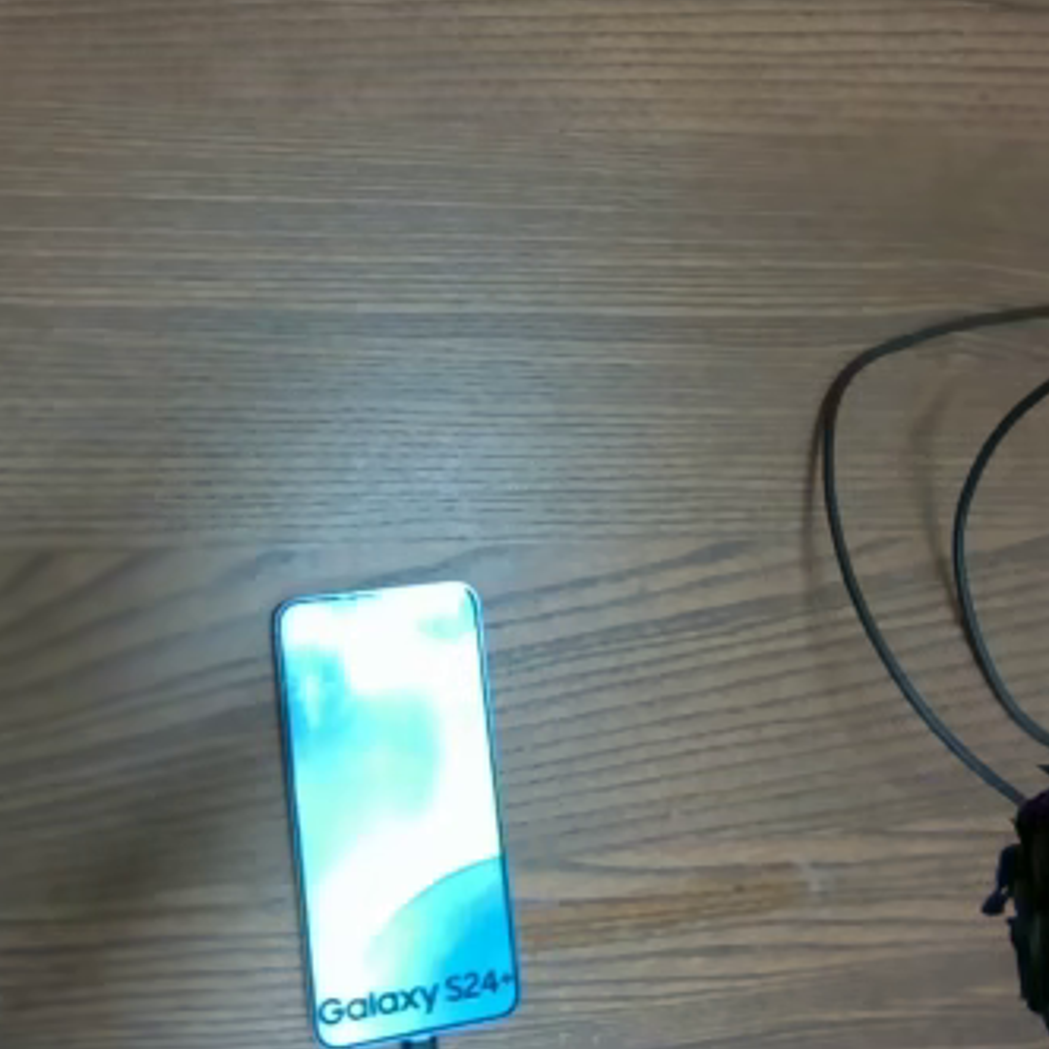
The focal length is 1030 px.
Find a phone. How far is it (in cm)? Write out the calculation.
Location: (412, 971)
Opposite edges: (291, 826), (495, 805)
Apparent span = √((495 − 291)² + (826 − 805)²) = 205 px
Real span ≈ 7.4 cm
Distance from the camera = focal length × real span ÷ apparent span = 1030 × 7.4 ÷ 205 = 37.2 cm
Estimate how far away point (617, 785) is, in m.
0.40
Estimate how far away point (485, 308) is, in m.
0.41
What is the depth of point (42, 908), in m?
0.35
